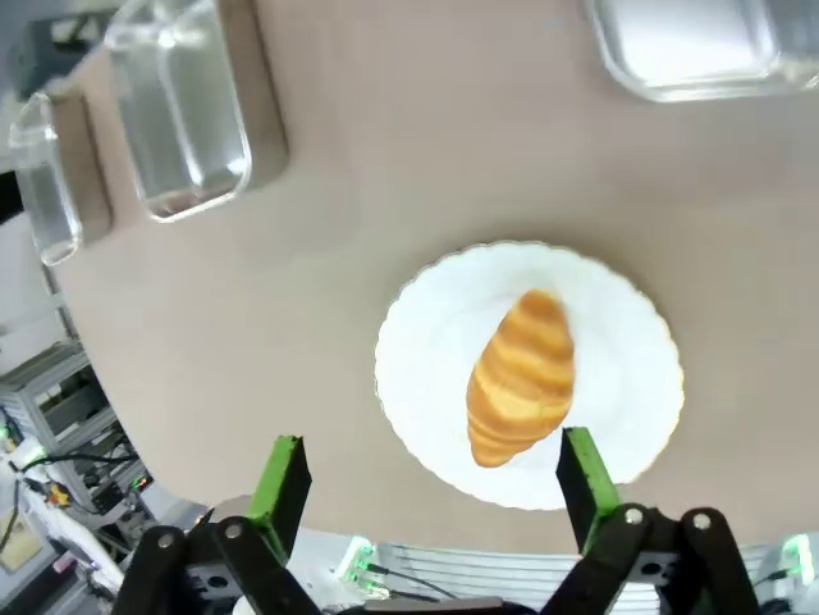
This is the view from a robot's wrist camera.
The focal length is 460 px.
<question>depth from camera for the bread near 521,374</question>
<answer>About 10.8 in from the camera.</answer>
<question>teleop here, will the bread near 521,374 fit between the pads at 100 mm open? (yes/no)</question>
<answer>Yes</answer>
